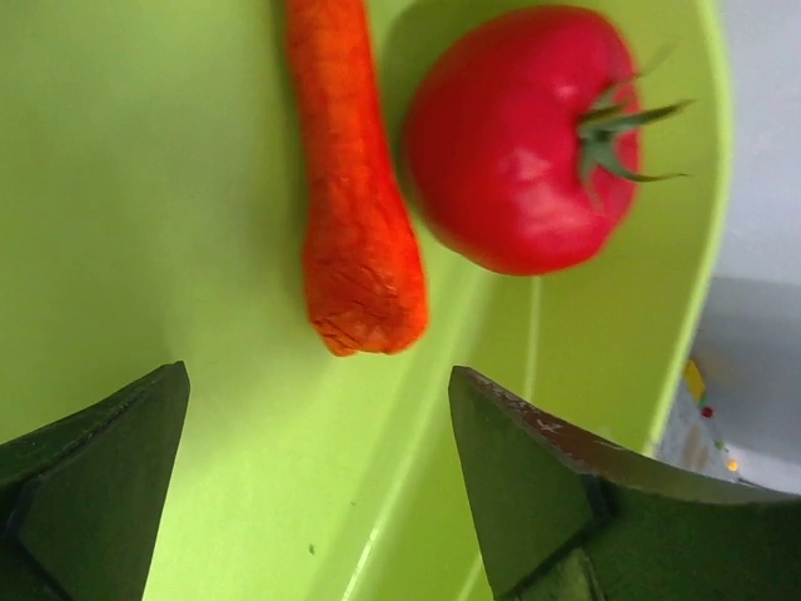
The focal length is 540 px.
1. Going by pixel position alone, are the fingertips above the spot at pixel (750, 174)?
No.
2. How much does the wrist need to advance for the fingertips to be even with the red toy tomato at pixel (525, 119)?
2.1 inches.
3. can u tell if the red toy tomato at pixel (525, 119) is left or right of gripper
Right.
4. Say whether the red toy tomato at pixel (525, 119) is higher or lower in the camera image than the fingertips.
Higher.
